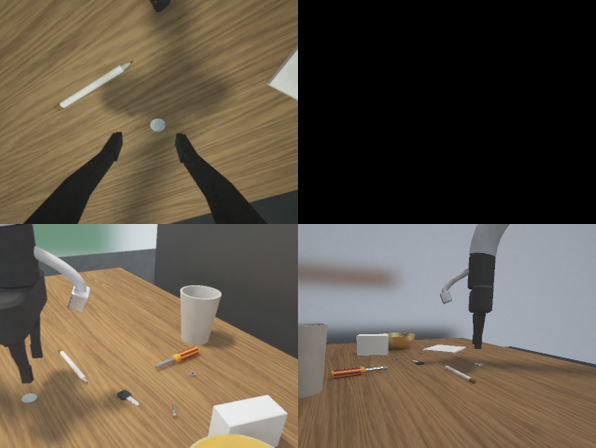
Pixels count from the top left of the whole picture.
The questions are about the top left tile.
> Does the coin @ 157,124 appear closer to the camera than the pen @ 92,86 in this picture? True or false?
false
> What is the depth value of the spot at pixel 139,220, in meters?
Roughly 0.248 meters.
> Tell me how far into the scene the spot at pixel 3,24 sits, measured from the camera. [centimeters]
Around 12.2 centimeters.
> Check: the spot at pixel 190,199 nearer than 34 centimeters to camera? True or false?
true
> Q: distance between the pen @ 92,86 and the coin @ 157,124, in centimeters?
My estimate is 9.9 centimeters.
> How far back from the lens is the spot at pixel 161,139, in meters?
About 0.171 meters from the camera.
